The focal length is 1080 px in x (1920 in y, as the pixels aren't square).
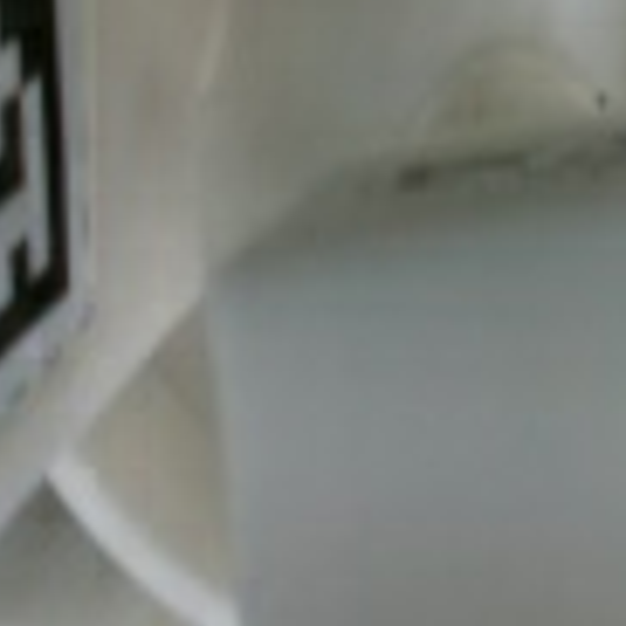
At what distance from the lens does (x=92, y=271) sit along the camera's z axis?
112mm

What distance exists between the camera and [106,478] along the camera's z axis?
0.447 feet

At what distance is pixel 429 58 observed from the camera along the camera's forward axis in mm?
138

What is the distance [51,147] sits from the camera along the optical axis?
0.104 m

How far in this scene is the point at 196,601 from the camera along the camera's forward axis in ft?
0.450

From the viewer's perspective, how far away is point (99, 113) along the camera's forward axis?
4.34 inches

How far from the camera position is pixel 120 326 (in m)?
0.118

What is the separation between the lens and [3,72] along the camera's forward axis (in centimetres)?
9.7

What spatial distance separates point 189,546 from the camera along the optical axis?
0.138 meters
